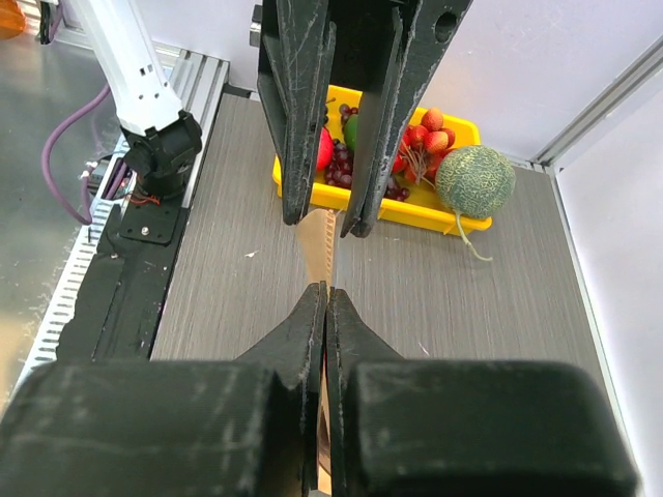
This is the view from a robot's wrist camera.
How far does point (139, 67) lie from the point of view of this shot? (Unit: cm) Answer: Approx. 43.0 centimetres
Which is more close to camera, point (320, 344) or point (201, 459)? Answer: Point (201, 459)
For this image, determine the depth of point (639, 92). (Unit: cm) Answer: Approx. 73.2 centimetres
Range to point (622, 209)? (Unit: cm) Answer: Approx. 72.8 centimetres
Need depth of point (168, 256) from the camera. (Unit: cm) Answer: Approx. 56.5 centimetres
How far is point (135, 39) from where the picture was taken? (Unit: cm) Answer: Approx. 41.3 centimetres
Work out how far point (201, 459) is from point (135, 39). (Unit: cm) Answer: Approx. 48.7 centimetres
